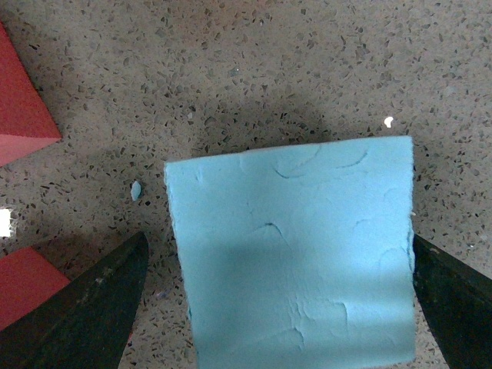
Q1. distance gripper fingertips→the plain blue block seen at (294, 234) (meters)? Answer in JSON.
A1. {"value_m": 0.030}

